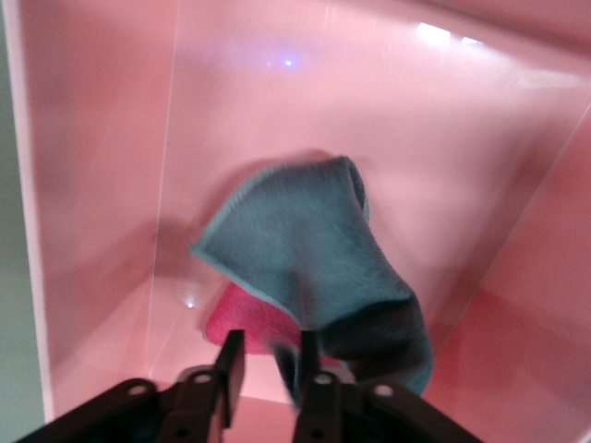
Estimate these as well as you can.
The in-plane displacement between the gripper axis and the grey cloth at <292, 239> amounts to 8 millimetres right and 47 millimetres up.
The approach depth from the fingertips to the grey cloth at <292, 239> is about 33 millimetres.
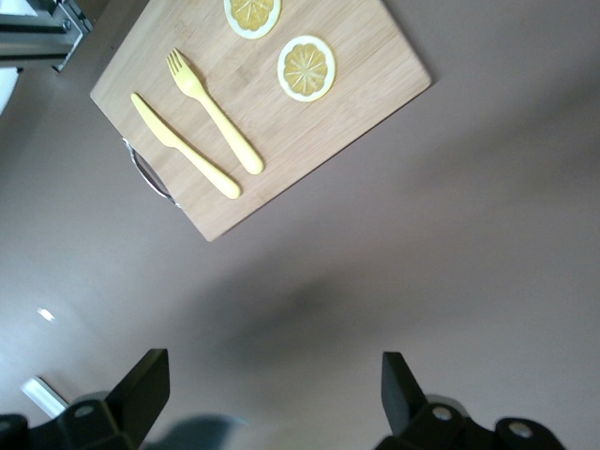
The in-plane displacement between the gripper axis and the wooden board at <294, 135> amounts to 5 millimetres right and 130 millimetres up.
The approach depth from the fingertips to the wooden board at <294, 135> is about 241 millimetres.
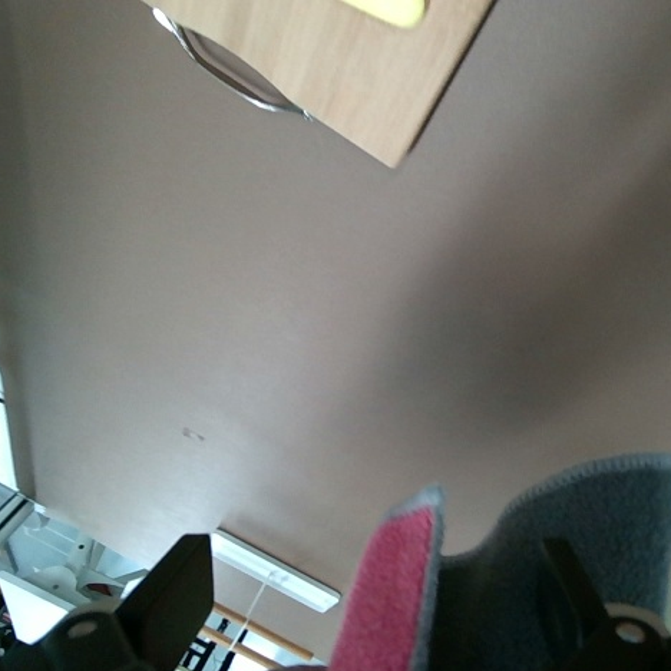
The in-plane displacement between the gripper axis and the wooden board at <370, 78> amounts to 14 millimetres left and 195 millimetres up.
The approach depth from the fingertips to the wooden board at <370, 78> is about 177 millimetres.
